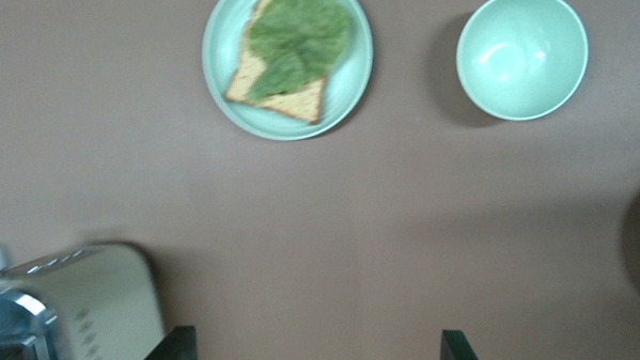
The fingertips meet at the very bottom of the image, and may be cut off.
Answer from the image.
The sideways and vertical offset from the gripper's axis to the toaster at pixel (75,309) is 25.9 cm left and 7.2 cm down.
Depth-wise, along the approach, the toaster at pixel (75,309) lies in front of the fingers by 23.8 cm.
